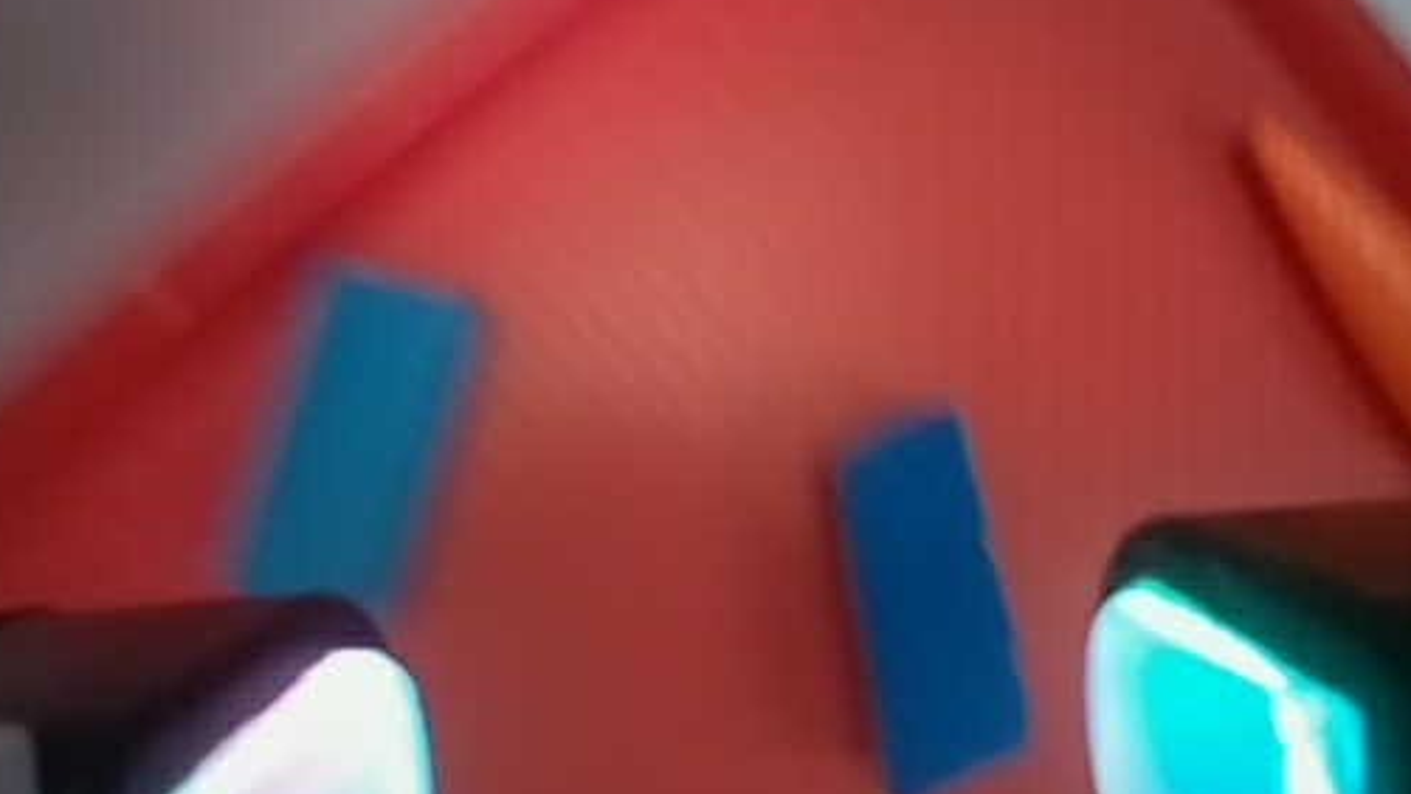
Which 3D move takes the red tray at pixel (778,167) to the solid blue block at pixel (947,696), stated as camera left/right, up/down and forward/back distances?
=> Right by 3.1 centimetres, then down by 10.0 centimetres, then back by 1.4 centimetres
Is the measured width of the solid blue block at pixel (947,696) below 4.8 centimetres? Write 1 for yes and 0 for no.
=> 1
